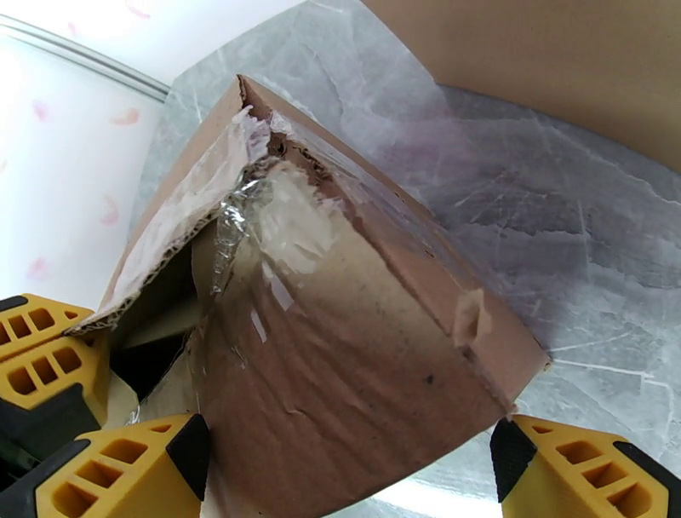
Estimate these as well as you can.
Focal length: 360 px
Getting the fingertips onto the box at 351,353 requires moving 2 mm left, 36 mm up and 4 mm back.
